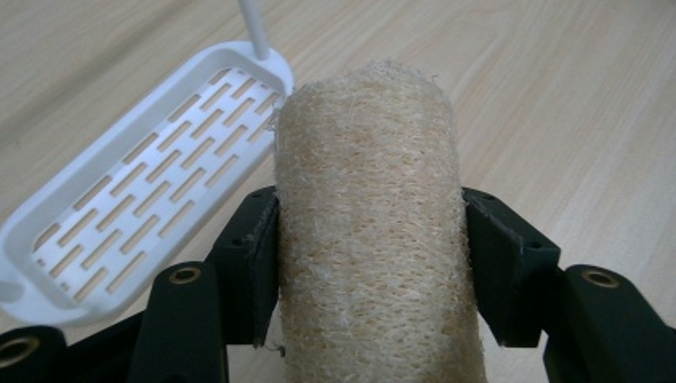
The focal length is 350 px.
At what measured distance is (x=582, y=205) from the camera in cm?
17.1

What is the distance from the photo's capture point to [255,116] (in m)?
0.19

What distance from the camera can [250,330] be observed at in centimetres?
6.7

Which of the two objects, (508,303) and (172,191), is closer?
(508,303)

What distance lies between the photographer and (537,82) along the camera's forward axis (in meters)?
0.20

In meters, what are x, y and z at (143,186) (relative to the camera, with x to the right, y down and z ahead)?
(-0.099, -0.002, 0.176)

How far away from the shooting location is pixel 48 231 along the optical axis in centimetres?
16.7

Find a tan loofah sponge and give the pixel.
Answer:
(370,231)

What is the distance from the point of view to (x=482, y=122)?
0.623ft

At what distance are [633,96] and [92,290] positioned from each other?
299mm

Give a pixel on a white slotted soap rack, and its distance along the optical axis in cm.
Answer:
(149, 191), 17.5 cm

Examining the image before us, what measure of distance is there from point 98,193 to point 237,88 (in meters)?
0.09

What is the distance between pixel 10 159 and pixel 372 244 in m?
0.22

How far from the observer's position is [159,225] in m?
0.17

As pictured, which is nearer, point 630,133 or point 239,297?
point 239,297

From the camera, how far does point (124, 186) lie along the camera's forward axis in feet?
0.58

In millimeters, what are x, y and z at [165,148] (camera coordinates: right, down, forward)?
(-91, -23, 184)

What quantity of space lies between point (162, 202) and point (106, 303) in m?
0.05
